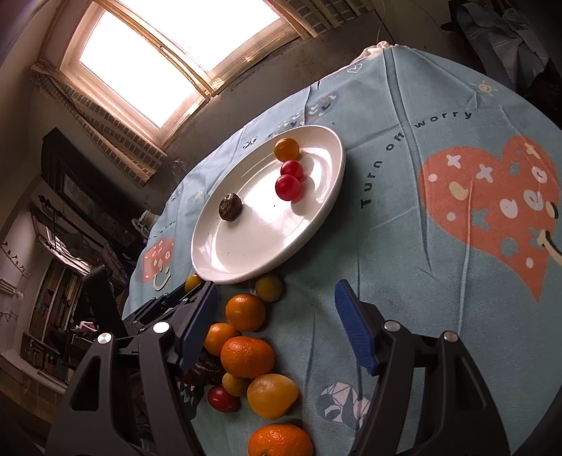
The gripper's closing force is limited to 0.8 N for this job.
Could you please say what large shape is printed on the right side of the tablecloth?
A reddish heart with small markings
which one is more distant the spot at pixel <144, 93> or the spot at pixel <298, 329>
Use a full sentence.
Of the pair the spot at pixel <144, 93> and the spot at pixel <298, 329>, the one farther out is the spot at pixel <144, 93>.
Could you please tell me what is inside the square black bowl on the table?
The bowl is actually white and oval, and it holds a few small round fruits or similar items.
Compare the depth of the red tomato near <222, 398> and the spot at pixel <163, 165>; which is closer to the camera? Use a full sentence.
Of the red tomato near <222, 398> and the spot at pixel <163, 165>, the shallower in depth is the red tomato near <222, 398>.
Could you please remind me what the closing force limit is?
The closing force is limited to 0.8 N.
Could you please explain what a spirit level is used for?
A spirit level is used to check whether a surface is perfectly horizontal or vertical.
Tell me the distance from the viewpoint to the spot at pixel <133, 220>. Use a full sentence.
In this image, the depth of the spot at pixel <133, 220> is roughly 1.176 m.
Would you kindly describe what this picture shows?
A black two-fingered gripper is held over a cloth-covered table with an assortment of round, fruit-like items and a dish near a window.
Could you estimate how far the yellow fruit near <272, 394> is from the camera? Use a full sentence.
The distance between the camera and the yellow fruit near <272, 394> comes out to 0.118 m.
